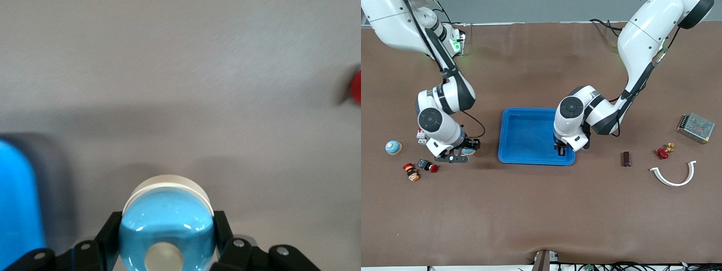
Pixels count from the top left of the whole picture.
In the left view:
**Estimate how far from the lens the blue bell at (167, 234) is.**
118 mm

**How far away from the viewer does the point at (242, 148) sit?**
210 mm

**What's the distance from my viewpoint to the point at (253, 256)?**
107 mm

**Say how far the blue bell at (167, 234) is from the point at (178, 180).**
37 mm

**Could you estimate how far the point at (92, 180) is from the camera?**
216 mm

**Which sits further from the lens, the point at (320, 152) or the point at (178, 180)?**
The point at (320, 152)

